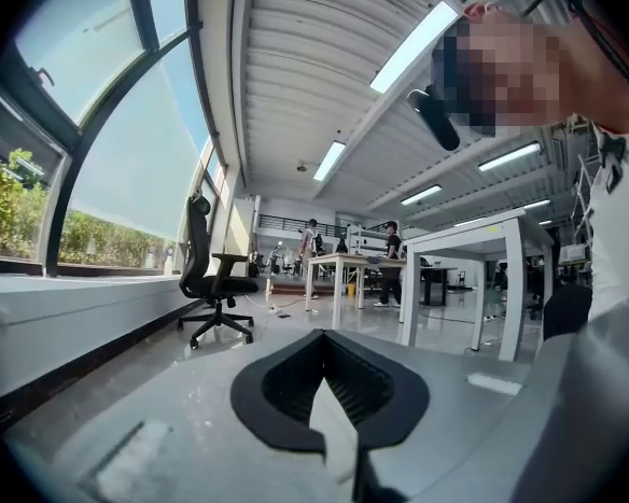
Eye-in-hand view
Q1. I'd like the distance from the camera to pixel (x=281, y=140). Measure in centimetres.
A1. 261 centimetres.

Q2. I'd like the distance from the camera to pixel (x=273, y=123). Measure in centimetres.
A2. 221 centimetres.

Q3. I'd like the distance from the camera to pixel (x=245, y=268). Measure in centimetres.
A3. 280 centimetres.

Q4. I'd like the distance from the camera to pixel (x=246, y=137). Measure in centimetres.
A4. 241 centimetres.

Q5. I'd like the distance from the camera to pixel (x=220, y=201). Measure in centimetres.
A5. 281 centimetres.

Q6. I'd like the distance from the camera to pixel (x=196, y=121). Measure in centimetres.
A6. 148 centimetres.

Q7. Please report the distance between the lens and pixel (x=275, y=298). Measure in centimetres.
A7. 294 centimetres.

